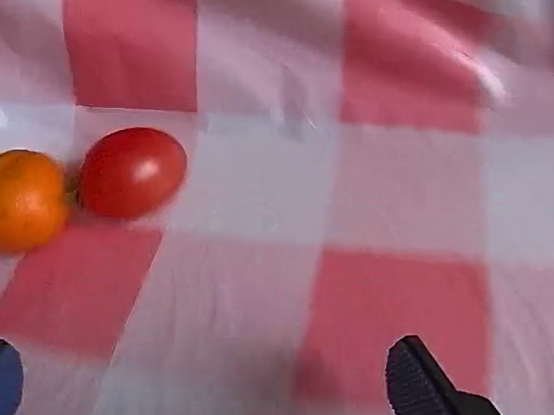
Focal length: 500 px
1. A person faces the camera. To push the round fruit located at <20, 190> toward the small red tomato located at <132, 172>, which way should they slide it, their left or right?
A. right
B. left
B
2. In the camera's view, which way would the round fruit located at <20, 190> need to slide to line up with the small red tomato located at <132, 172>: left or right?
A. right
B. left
A
